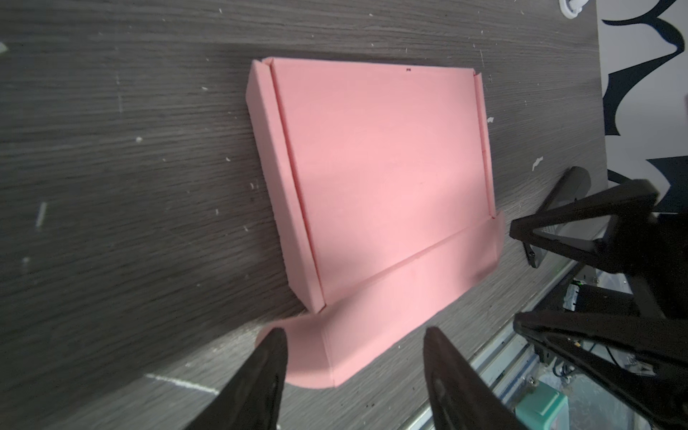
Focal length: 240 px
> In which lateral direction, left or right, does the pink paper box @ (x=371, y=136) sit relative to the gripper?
right
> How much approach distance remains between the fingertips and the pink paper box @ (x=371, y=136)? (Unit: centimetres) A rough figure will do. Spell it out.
six centimetres
